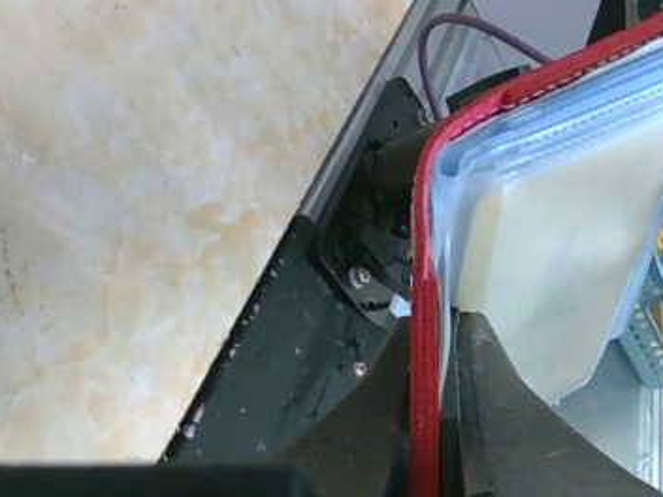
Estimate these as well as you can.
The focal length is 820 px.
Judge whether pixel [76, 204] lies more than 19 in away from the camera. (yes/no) No.
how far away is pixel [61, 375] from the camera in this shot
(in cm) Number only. 32.4
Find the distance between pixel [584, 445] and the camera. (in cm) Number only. 8.8
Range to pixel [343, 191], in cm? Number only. 49.9
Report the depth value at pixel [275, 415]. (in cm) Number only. 40.9
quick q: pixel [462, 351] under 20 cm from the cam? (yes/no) Yes.
